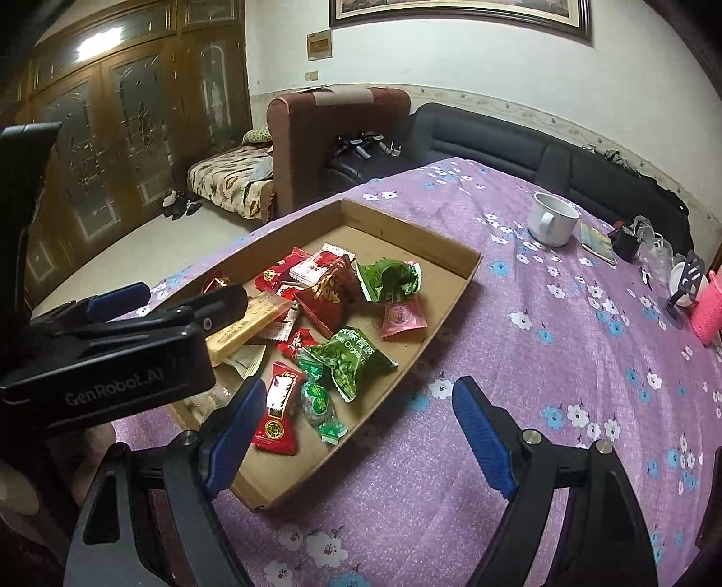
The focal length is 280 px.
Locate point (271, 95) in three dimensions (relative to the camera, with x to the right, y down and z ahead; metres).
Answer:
(-0.964, -2.259, 2.287)

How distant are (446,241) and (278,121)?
1238mm

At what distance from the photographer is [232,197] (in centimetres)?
172.5

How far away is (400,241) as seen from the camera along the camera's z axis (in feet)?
1.101

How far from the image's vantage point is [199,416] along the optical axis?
0.179m

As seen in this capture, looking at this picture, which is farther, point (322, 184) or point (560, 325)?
point (322, 184)

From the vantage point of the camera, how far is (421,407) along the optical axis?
0.198 m

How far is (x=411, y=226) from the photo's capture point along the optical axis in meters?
0.316

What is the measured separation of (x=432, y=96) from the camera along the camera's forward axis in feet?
4.692

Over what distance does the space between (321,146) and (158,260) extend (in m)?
1.493

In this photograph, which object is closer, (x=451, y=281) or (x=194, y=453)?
(x=194, y=453)

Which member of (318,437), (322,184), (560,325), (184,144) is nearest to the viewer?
(318,437)

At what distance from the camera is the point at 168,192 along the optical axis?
7.587ft

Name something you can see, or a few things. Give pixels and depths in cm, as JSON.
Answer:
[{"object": "white mug", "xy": [553, 219], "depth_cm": 32.9}]

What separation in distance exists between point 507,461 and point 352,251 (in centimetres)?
29.5

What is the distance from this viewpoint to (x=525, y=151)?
109.3cm

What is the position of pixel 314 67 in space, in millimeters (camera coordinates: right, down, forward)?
(-410, -2122, 1794)

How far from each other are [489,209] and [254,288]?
41.3 cm
